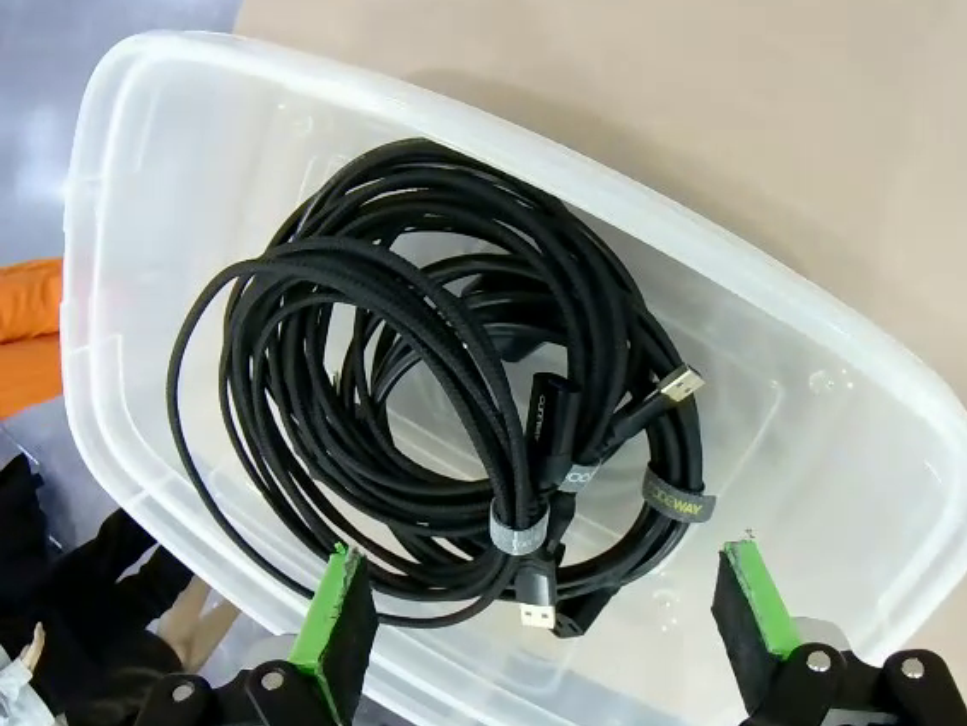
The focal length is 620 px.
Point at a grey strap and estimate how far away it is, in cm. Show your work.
Location: (689, 508)
Opposite edges: (643, 486), (711, 515)
Apparent span = √((711 − 643)² + (515 − 486)²) = 74 px
True span ≈ 2.8 cm
Depth = focal length × true span / apparent span = 620 × 2.8 / 74 = 23.5 cm
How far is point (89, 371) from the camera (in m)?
0.231
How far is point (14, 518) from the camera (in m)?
2.107
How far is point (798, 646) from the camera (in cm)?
9.9
